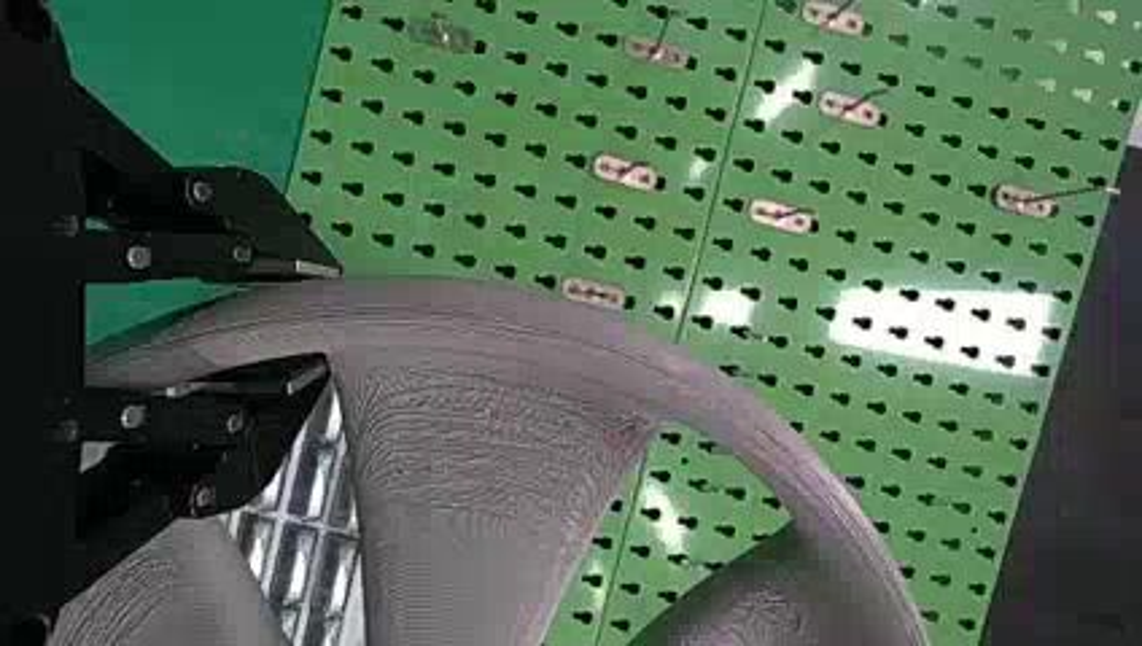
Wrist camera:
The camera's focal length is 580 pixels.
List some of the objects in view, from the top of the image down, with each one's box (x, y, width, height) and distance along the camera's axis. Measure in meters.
1. green pegboard: [291, 0, 851, 646]; 0.706 m
2. metal pegboard hook: [625, 8, 65, 62]; 0.688 m
3. metal pegboard hook: [409, 11, 65, 43]; 0.663 m
4. metal pegboard hook: [749, 199, 67, 35]; 0.704 m

